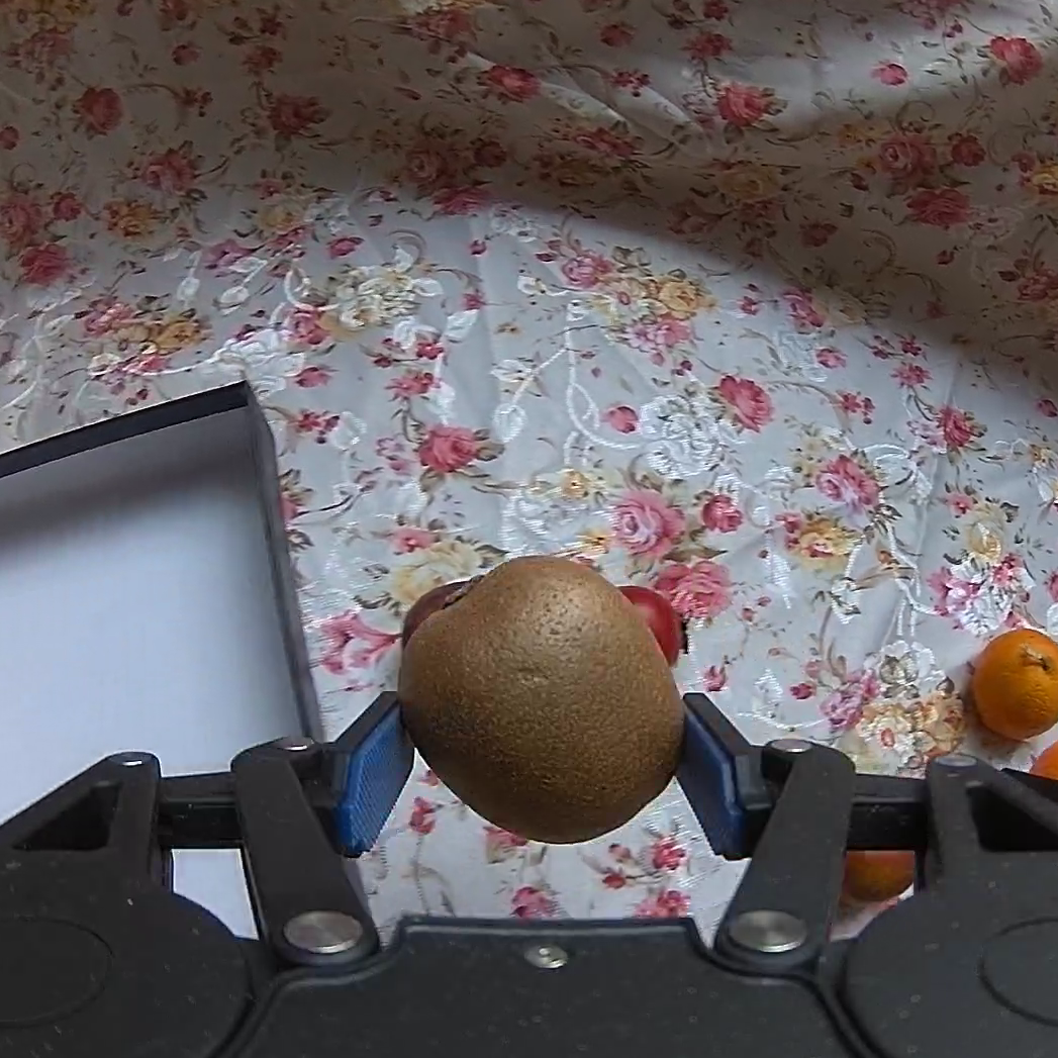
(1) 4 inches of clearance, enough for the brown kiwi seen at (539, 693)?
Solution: yes
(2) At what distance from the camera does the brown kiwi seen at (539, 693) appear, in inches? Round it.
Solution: 5
